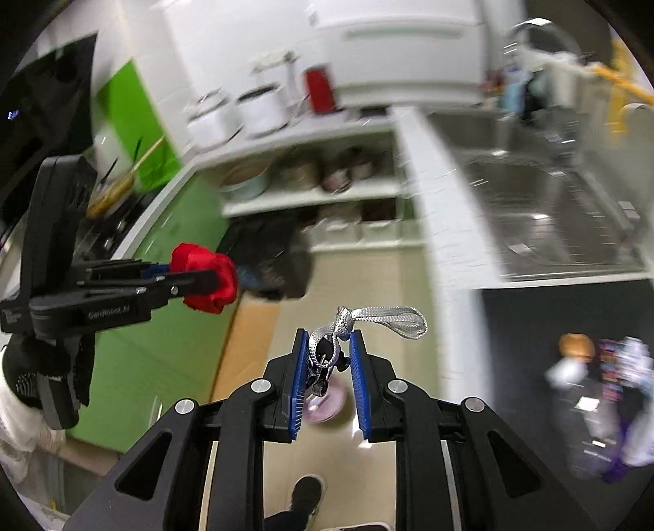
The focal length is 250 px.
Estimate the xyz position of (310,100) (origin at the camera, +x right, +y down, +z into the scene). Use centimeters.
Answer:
(-8.6, -77.3, 89.5)

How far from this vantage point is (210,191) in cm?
113.3

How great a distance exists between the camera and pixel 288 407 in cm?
7.2

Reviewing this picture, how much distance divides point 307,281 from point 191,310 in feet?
2.15

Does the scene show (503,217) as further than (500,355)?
Yes

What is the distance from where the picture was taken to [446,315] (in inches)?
9.89

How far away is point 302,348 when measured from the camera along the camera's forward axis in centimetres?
10.3

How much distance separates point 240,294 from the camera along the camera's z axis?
4.797 feet

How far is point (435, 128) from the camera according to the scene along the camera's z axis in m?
0.55

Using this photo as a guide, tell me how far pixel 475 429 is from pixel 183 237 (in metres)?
1.16

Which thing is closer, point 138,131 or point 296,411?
point 296,411

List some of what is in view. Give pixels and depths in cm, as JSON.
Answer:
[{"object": "black mat", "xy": [527, 326], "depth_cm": 21.2}, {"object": "grey lanyard", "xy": [384, 320], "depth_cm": 12.6}]

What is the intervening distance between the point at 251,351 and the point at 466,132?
1378mm

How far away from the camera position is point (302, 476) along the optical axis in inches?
31.00

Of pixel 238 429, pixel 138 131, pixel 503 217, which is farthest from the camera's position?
pixel 138 131

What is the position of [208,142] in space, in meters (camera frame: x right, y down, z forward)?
(-0.607, -0.677, 1.019)

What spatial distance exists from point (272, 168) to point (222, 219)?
0.39m

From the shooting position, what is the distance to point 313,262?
150.1 centimetres
